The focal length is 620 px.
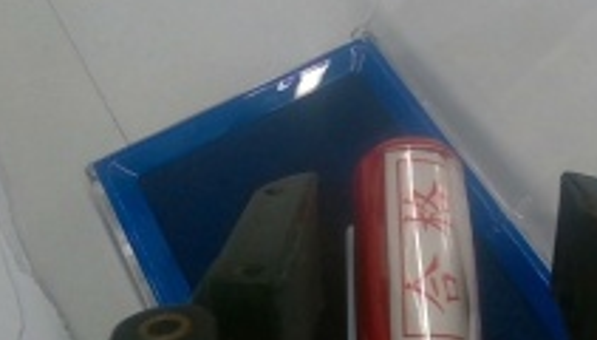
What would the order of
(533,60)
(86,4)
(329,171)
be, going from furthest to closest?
(86,4) > (533,60) > (329,171)

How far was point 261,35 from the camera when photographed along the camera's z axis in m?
0.203

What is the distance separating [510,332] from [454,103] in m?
0.075

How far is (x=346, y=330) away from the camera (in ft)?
0.414

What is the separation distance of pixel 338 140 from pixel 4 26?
12.2 centimetres

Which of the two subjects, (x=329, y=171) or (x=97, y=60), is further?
(x=97, y=60)

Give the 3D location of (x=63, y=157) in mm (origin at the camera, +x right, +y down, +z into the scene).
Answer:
(-66, -3, 187)

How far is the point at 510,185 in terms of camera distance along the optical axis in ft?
0.551

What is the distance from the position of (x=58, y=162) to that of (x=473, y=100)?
0.403ft

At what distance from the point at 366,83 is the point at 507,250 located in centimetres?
6.1

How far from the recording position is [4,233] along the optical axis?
17.5 cm

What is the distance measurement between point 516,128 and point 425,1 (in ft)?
0.183

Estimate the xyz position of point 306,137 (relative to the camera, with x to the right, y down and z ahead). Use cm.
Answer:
(0.3, -0.9, 16.4)

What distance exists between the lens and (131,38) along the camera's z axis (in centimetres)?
20.7

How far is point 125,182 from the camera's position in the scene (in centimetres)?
16.2

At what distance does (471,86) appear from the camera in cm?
18.5

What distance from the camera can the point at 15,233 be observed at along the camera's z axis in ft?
0.579

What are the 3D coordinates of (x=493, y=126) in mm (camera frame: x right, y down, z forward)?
(58, -13, 178)

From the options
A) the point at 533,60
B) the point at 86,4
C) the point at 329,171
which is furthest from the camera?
the point at 86,4

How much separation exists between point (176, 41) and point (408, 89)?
3.18 inches

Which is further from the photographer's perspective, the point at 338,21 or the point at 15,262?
the point at 338,21

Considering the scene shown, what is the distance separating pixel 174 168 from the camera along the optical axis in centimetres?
16.3

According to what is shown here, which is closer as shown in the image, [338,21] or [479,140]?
[479,140]
